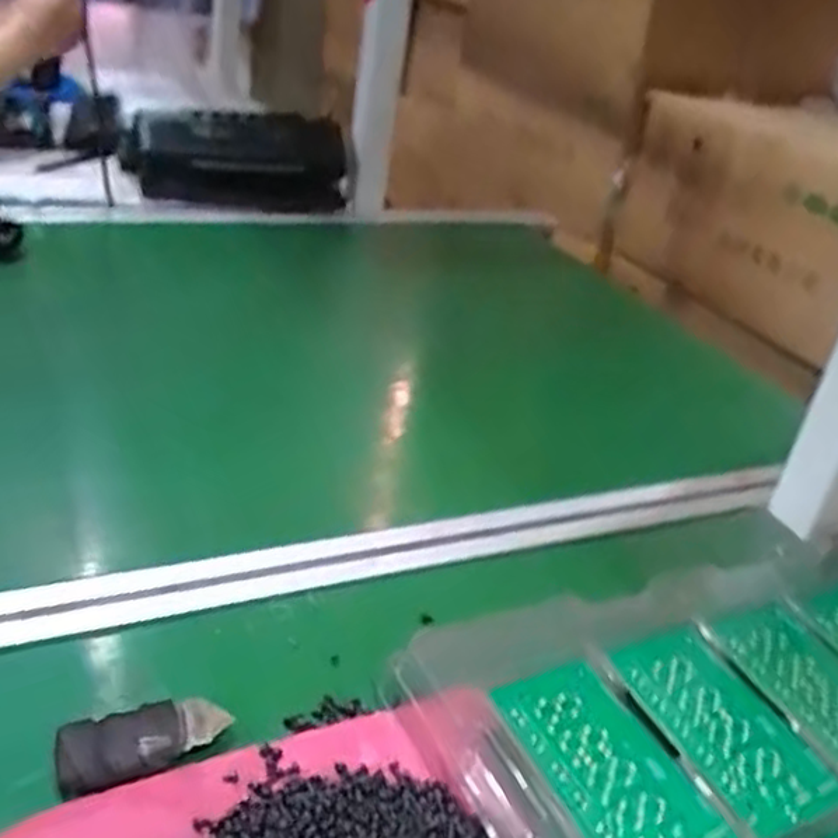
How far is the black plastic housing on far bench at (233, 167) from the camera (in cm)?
108.0
